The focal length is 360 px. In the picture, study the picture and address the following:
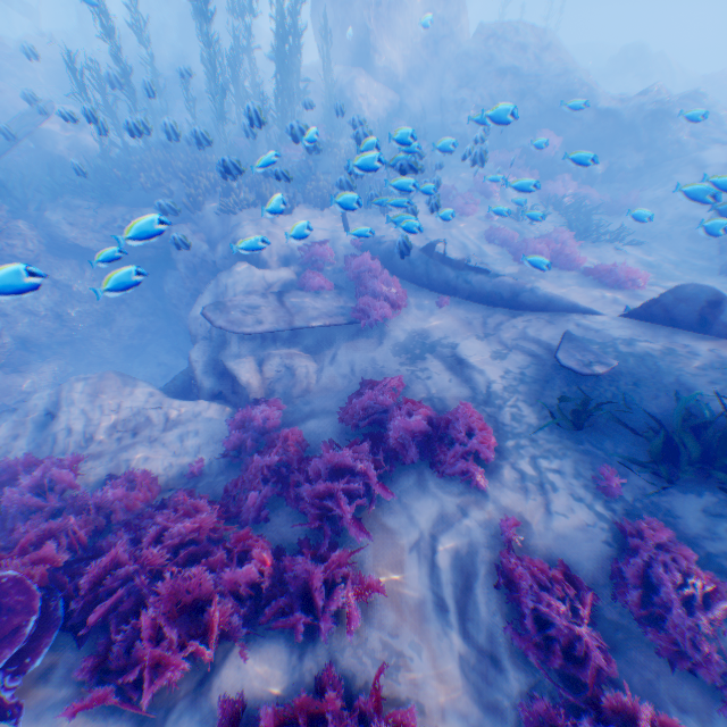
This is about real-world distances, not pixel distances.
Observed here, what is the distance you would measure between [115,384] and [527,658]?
9.50 m

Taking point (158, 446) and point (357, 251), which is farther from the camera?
point (357, 251)

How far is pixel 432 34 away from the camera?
20.8m

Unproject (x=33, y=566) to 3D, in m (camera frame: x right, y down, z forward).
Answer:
(-3.83, 2.35, 4.21)

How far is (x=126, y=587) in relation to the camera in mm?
4066

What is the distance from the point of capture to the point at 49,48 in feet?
68.9

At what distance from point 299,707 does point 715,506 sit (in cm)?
554

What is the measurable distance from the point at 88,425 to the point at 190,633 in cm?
593

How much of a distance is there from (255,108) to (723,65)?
11755cm

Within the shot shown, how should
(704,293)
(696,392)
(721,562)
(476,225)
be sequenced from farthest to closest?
1. (476,225)
2. (704,293)
3. (696,392)
4. (721,562)

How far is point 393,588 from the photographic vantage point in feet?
15.0

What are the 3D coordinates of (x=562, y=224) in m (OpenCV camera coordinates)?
(7.88, -5.50, 14.36)

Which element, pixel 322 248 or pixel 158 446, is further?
pixel 322 248

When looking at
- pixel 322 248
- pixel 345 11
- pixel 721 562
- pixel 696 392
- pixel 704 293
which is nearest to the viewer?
pixel 721 562

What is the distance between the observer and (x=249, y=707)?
12.1 feet

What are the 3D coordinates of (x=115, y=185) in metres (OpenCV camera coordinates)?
(-9.57, -6.85, 14.02)

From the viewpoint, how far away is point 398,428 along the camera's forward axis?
6.01 m

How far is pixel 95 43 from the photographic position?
3020 cm

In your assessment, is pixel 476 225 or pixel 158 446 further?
pixel 476 225

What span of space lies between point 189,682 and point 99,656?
95 centimetres

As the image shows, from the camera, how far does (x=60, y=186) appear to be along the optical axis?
13.0 meters

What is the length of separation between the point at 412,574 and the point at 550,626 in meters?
1.58

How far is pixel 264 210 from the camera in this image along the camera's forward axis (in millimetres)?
6785
